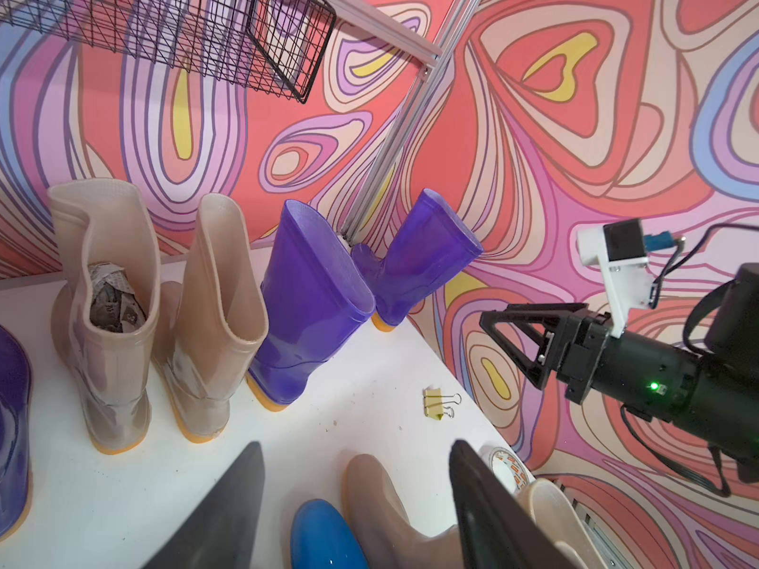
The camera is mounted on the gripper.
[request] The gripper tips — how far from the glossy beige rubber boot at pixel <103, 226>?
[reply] Close to 28.8 centimetres.
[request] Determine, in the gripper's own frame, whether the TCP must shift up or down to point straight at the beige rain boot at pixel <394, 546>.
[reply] Move down.
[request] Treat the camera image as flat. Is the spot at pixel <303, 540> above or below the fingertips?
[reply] In the camera image, the spot at pixel <303, 540> is below the fingertips.
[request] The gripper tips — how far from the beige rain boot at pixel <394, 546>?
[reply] Close to 38.1 centimetres.
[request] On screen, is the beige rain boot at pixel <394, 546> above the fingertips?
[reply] No.
